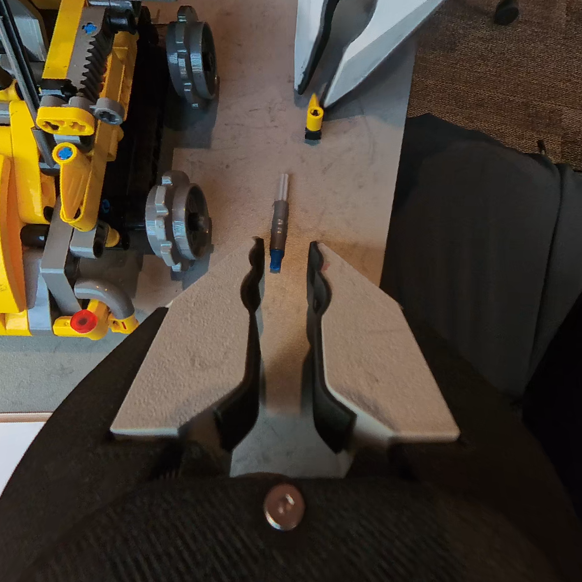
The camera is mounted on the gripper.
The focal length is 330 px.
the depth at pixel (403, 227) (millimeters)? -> The depth is 264 mm.
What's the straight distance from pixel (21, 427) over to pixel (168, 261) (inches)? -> roughly 3.5 in
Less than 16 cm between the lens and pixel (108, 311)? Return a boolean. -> True
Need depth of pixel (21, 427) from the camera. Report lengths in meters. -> Estimated at 0.133 m.
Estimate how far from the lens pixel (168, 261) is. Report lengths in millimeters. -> The depth is 123 mm.
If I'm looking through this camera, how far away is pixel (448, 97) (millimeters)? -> Roughly 958 mm.
